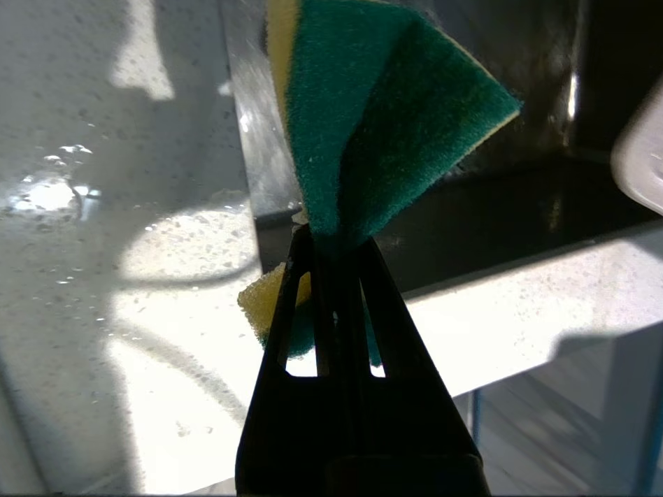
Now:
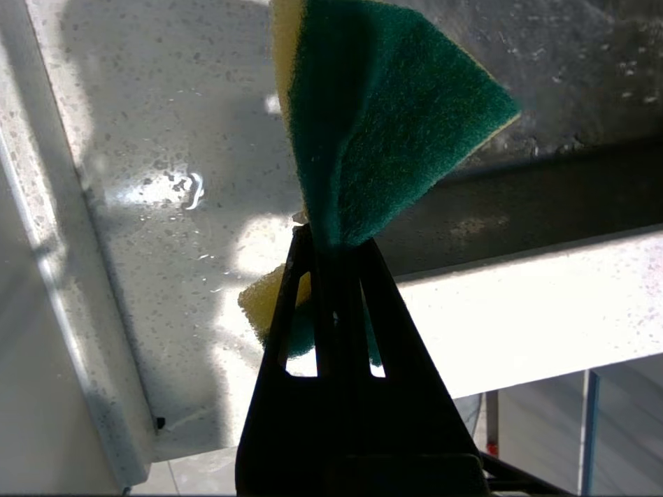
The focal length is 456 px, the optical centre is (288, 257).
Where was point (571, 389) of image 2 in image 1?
hidden
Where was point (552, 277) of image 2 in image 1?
[442, 312]
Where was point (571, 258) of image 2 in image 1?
[458, 294]
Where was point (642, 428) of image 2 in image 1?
[516, 412]
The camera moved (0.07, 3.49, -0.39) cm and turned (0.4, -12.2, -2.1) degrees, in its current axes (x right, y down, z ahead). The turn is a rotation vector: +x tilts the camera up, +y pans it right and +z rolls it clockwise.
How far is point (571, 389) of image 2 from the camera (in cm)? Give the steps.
Match in image 1: hidden, so can't triangulate
Depth by eye ≈ 95.3 cm
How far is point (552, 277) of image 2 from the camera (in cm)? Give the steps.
Match in image 1: (442, 312)
Lens distortion: small
Corrected for the turn = (442, 312) rotated by (-0.4, 12.2, 2.1) degrees = (558, 329)
Shift in y = 329 - 277 = 52 px
Pixels from centre = 329 - 257 = 72 px
Depth = (focal length * move down - pixels from centre * move ahead) / shift = (456 * 3.49 - 72 * (-0.39)) / 52 = (1591.44 - (-28.08)) / 52 = 1619.52 / 52 = 31.1 cm
